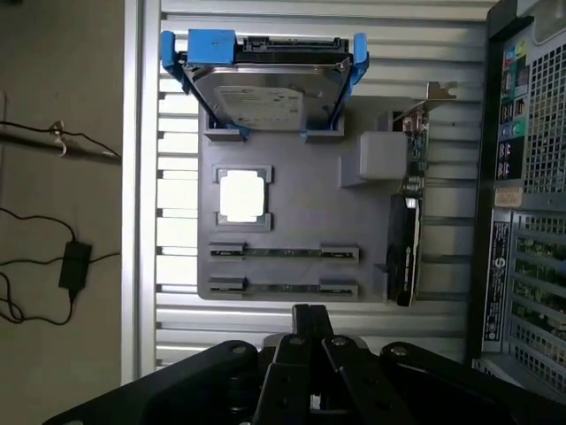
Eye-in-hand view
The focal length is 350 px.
Along the camera's viewing axis, the black power brick near (x=75, y=264) is 120.3 centimetres out.
The photo places the ram near (x=284, y=287) at a depth of 35.2 centimetres.
From the viewpoint of this photo, the brown floor near (x=61, y=72) is 121.1 centimetres away.
The camera's distance to the point at (x=313, y=258) comes out to 35.1 centimetres.
The distance separating the brown floor near (x=61, y=72) and the point at (x=382, y=251) is roughly 134.5 centimetres.
The point at (x=446, y=175) is at a depth of 35.4 centimetres.
The photo places the point at (x=342, y=42) at a depth of 19.8 centimetres.
